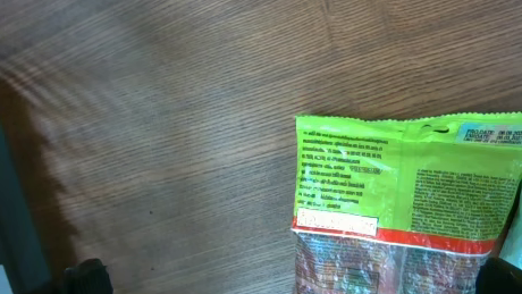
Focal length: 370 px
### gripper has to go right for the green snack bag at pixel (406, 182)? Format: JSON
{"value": true}

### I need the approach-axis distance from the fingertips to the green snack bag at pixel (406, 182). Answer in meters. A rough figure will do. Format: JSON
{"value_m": 0.12}

